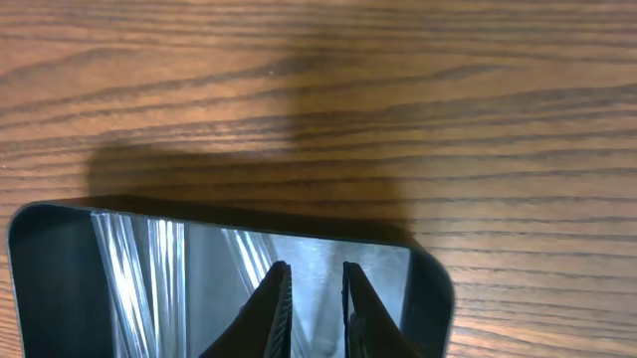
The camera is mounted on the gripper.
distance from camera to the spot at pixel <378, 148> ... 15.4 centimeters
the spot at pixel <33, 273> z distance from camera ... 14.5 centimeters
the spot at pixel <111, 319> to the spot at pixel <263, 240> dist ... 10.2 centimeters
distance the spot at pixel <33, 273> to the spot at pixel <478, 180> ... 20.7 centimeters
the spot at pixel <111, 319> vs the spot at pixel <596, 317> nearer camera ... the spot at pixel <596, 317>
